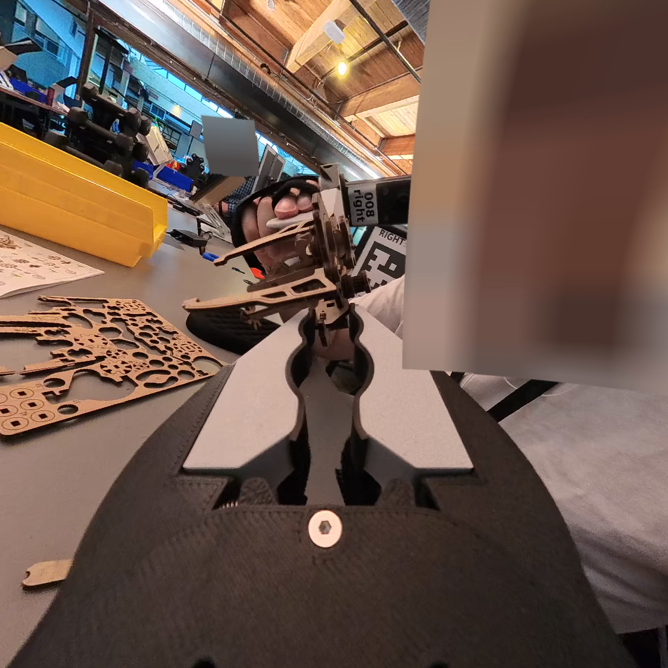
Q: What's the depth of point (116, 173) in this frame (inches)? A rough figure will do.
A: Point (116, 173) sits about 34 inches away.
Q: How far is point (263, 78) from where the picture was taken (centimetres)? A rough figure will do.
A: Depth: 483 centimetres.
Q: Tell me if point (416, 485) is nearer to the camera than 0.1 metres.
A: yep
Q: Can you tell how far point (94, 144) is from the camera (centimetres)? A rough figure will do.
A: I'd say 88 centimetres.
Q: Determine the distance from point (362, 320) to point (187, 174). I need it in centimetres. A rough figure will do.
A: That's roughly 397 centimetres.
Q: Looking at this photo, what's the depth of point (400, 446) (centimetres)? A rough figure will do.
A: Roughly 7 centimetres.
